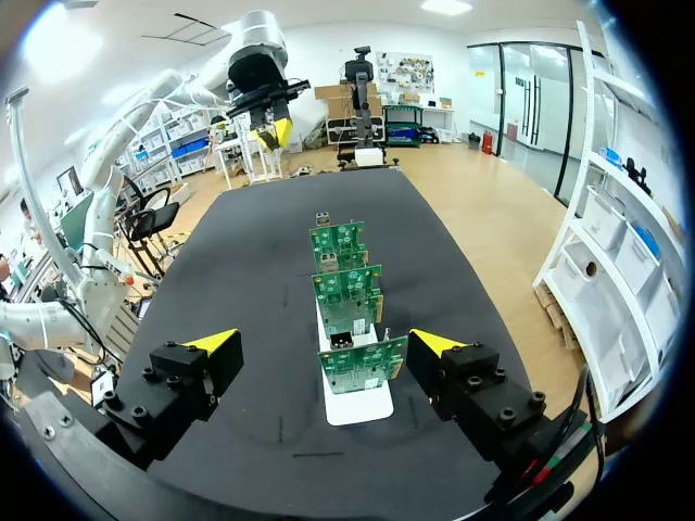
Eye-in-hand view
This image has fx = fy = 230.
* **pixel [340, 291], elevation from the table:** 0.117 metres.
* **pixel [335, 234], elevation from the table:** 0.134 metres.
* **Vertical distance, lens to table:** 0.290 metres.
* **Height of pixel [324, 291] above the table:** 0.121 metres.
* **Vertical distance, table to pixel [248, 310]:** 0.000 metres.
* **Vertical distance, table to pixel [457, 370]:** 0.217 metres.
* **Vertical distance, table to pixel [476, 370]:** 0.215 metres.
